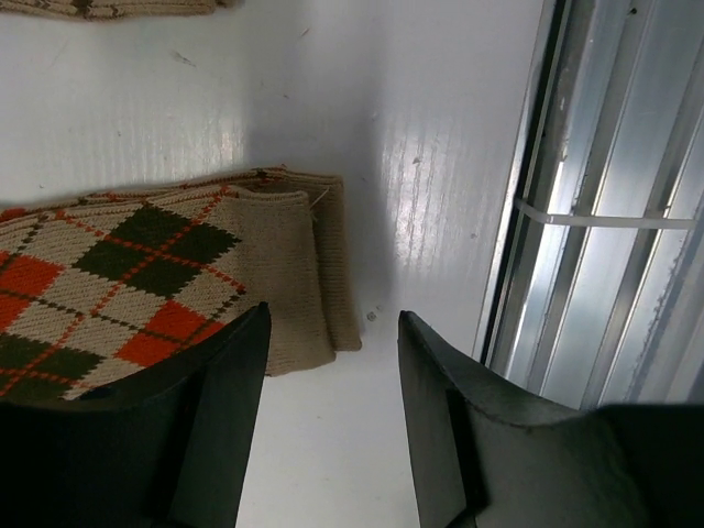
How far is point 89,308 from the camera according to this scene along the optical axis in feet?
0.514

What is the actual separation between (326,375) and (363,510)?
0.085 m

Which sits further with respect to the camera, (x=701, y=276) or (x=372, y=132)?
(x=701, y=276)

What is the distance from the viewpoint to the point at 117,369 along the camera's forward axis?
0.167 meters

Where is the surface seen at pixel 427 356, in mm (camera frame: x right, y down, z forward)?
(18, 21, 99)

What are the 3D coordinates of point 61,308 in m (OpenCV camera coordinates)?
(-0.106, 0.015, 0.156)

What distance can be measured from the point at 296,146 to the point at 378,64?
0.126 ft

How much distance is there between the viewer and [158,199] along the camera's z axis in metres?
0.144

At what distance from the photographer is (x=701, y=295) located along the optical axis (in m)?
0.175

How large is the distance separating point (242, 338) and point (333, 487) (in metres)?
0.132

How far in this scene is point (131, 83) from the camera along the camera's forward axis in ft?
0.452

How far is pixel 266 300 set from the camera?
15.8cm

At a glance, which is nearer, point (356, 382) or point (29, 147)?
point (29, 147)

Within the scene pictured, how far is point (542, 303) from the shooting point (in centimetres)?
17.4

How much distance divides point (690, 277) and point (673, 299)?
0.011 metres

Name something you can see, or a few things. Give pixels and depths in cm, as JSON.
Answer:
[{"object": "red-orange sock", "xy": [154, 275], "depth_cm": 15.3}]

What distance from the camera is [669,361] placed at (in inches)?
7.35

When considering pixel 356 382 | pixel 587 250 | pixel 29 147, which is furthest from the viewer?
pixel 356 382
